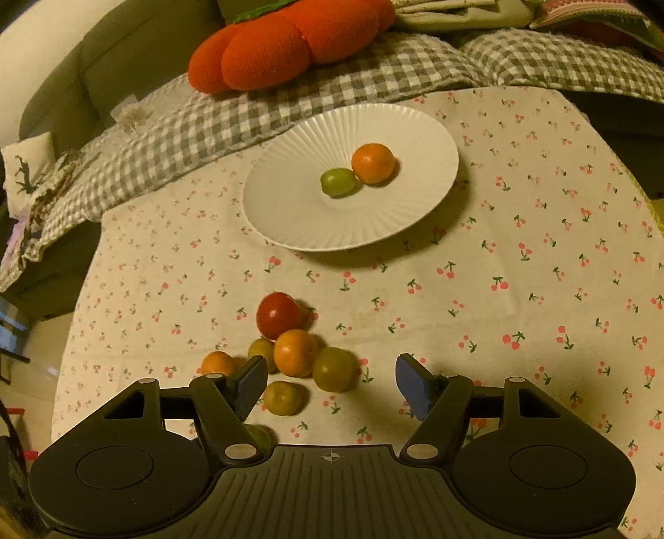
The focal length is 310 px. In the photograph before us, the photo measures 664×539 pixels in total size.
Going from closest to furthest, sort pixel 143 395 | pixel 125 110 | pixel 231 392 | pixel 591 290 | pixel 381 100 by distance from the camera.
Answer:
pixel 143 395
pixel 231 392
pixel 591 290
pixel 381 100
pixel 125 110

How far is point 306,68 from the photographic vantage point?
34.8 cm

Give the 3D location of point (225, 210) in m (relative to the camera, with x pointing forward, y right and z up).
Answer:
(0.350, -0.130, 0.093)

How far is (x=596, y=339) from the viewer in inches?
6.53

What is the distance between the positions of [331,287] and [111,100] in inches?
43.95

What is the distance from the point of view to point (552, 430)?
0.178 feet

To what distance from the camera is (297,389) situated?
0.212 meters

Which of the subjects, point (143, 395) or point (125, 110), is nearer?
point (143, 395)

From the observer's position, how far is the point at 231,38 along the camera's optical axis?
1.092 feet

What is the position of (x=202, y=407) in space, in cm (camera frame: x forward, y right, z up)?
(7.4, -3.5, -3.3)

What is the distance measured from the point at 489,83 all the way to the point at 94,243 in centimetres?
82.2

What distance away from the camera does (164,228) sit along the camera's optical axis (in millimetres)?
388

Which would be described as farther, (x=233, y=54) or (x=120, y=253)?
(x=120, y=253)

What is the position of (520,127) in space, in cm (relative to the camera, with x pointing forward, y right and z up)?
(28.2, 22.2, 18.9)

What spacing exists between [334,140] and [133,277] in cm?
31.4

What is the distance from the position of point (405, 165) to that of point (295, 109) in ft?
0.656

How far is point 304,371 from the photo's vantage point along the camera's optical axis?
0.213 m

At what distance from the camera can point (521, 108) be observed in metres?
0.289

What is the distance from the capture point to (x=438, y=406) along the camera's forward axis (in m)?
0.075

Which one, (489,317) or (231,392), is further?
(489,317)

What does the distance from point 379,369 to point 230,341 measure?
5.30 inches

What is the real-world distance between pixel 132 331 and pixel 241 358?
175mm

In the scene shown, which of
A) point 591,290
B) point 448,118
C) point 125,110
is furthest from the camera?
point 125,110
